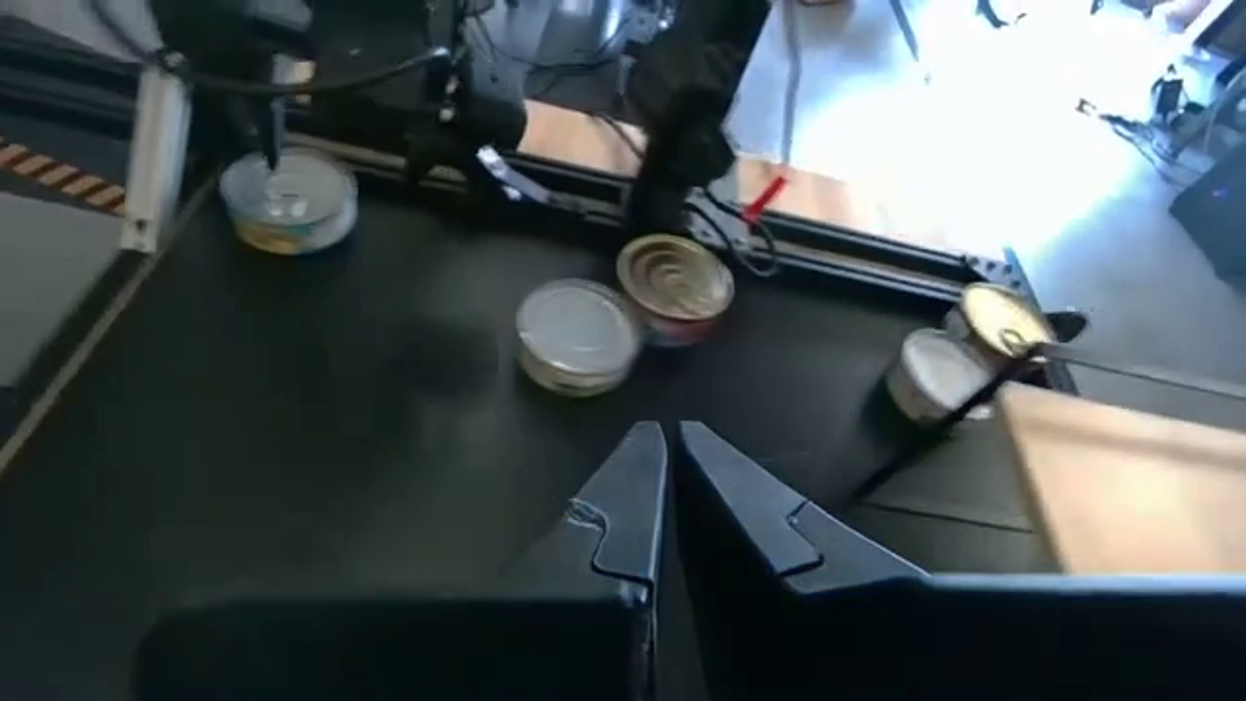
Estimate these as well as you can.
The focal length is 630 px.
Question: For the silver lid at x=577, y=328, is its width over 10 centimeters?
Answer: Nope.

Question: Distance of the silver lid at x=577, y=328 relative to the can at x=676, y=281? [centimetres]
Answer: Around 9.3 centimeters.

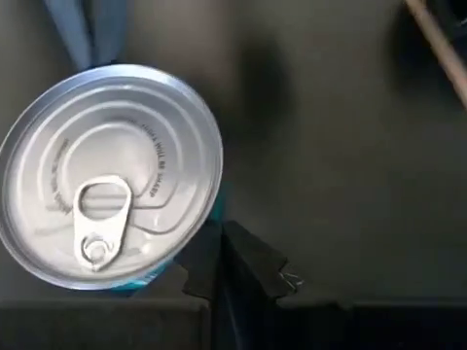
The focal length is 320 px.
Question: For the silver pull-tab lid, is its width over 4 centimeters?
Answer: Nope.

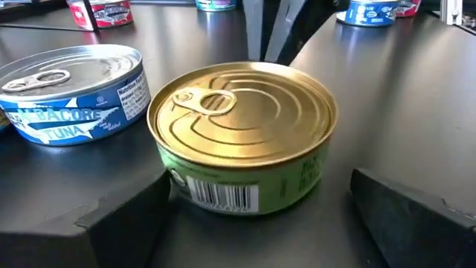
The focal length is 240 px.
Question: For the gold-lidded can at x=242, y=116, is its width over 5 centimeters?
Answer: Yep.

